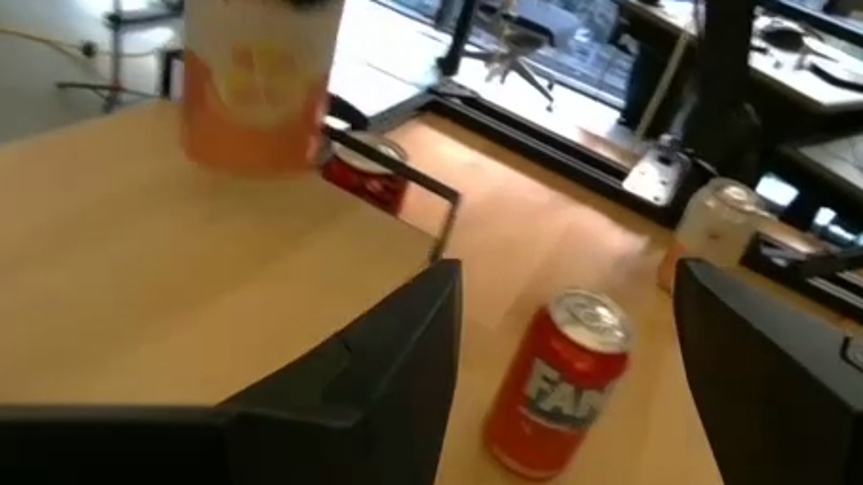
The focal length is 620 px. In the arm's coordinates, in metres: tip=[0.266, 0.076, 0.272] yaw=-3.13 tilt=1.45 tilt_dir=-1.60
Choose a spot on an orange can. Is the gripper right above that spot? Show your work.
Orange can: pixel (253, 67)
Spot straight below the gripper: below the picture
Offset right in the picture ≈ -0.106 m
Offset up in the picture ≈ 0.153 m
Picture right, in the arm's axes = (cos(yaw), sin(yaw)) = (cos(-3.13), sin(-3.13)) = (-1.000, -0.012)
Picture up, in the arm's axes = (-sin(yaw), cos(yaw)) = (0.012, -1.000)
Move = offset right * picture right + offset up * picture up = -0.106 * (-1.000, -0.012) + 0.153 * (0.012, -1.000) = (0.108, -0.152) m
Goal = tip + move = (0.266, 0.076) + (0.108, -0.152) = (0.374, -0.076) m
Distance to move = sqrt(0.108^2 + (-0.152)^2) = 0.186 m
Lined up (within 0.02 m)? 0.186 >= 0.02, so no
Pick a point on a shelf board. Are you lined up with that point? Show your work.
Shelf board: pixel (122, 301)
Spot straight below the gripper: below the picture
Offset right in the picture ≈ -0.127 m
Offset up in the picture ≈ 0.100 m
Picture right, in the arm's axes = (cos(yaw), sin(yaw)) = (cos(-3.13), sin(-3.13)) = (-1.000, -0.012)
Picture up, in the arm's axes = (-sin(yaw), cos(yaw)) = (0.012, -1.000)
Move = offset right * picture right + offset up * picture up = -0.127 * (-1.000, -0.012) + 0.100 * (0.012, -1.000) = (0.128, -0.098) m
Goal = tip + move = (0.266, 0.076) + (0.128, -0.098) = (0.394, -0.022) m
Distance to move = sqrt(0.128^2 + (-0.098)^2) = 0.161 m
Lined up (within 0.02 m)? 0.161 >= 0.02, so no
